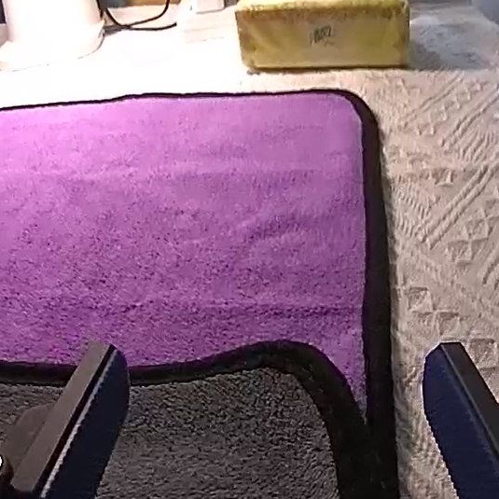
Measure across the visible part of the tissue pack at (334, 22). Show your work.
Actual span ≈ 11.9 cm
Edges: (236, 26), (409, 20)
Apparent span = √((409 − 236)² + (26 − 20)²) = 173 px
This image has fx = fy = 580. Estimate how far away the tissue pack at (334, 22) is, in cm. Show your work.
Depth = focal length × actual span ÷ apparent span = 580 × 11.9 ÷ 173 = 39.9 cm
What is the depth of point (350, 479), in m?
0.123
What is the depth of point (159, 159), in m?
0.304
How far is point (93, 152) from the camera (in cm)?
31.8
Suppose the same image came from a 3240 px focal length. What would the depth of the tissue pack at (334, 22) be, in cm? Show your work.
Depth = focal length × actual span ÷ apparent span = 3240 × 11.9 ÷ 173 = 222.9 cm
